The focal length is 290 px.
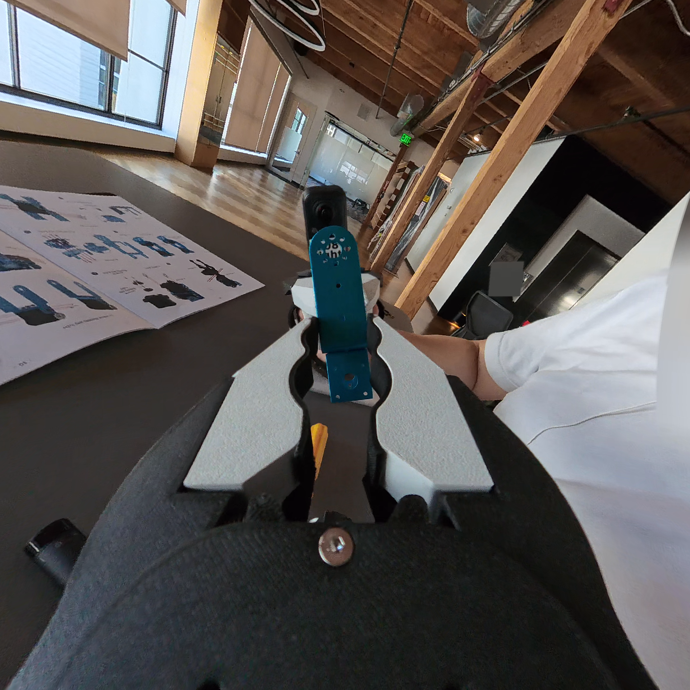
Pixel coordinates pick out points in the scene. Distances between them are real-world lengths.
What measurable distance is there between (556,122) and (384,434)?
5.691 m

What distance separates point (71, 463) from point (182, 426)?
15.5cm

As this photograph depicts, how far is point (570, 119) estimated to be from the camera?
3.783 meters

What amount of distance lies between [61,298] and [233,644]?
1.031ft

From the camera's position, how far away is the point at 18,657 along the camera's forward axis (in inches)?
4.46

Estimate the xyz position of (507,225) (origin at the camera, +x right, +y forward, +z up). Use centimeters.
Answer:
(250.4, 444.7, 183.6)

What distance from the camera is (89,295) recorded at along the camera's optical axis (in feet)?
0.872

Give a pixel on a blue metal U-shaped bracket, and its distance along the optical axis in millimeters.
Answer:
(337, 298), 140 millimeters

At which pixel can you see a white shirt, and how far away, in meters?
(578, 392), 0.293 meters

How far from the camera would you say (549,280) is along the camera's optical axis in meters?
4.758

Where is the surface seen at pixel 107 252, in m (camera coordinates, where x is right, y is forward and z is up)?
(-0.280, 0.341, 0.109)

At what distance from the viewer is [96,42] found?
10.743 ft

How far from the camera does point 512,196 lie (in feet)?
14.714

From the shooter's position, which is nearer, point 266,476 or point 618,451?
point 266,476

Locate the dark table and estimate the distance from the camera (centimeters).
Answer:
(130, 410), 21.0 centimeters

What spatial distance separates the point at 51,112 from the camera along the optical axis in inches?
118.87

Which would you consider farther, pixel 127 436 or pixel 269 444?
pixel 127 436

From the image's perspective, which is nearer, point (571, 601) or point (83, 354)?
point (571, 601)

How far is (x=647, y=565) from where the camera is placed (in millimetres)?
210

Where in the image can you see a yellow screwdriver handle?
(318, 448)

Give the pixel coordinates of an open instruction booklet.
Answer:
(93, 268)

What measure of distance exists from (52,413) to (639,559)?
1.380 ft
